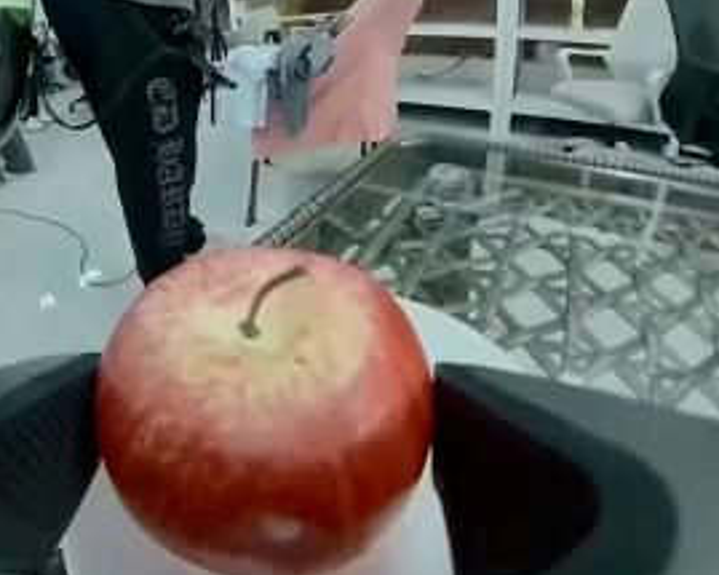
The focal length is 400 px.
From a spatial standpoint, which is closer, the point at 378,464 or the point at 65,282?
the point at 378,464

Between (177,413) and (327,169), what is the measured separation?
1.692 m

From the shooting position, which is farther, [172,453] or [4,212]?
[4,212]

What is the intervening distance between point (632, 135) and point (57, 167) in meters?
3.138

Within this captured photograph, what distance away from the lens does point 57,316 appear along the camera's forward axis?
39.75 inches

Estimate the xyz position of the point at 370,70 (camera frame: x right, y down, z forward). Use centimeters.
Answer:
(5.3, -65.1, 111.6)

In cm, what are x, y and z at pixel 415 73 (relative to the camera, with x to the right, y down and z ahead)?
(44.0, -144.2, 253.8)

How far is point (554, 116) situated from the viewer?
76.95 inches

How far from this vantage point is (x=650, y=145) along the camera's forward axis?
188.3 cm

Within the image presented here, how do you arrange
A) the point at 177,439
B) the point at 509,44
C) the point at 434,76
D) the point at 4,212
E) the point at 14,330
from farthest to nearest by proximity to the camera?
1. the point at 434,76
2. the point at 509,44
3. the point at 4,212
4. the point at 14,330
5. the point at 177,439

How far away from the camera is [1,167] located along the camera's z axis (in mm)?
1645

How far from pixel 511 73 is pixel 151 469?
7.557ft

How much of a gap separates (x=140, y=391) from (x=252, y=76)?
111.5cm

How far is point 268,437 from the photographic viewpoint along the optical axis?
0.302ft

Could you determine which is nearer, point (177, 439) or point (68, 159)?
point (177, 439)

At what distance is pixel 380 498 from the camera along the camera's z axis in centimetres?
10.6

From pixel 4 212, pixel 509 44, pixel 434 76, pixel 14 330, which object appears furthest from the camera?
pixel 434 76

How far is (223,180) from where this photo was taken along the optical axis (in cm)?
163.5

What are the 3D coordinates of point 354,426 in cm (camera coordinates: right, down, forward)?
(-0.1, 3.2, 9.7)

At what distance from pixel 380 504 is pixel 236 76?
45.99 inches

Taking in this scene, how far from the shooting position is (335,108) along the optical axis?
1144mm

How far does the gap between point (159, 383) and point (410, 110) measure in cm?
258.0

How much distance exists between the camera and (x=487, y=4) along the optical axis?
212.9 cm
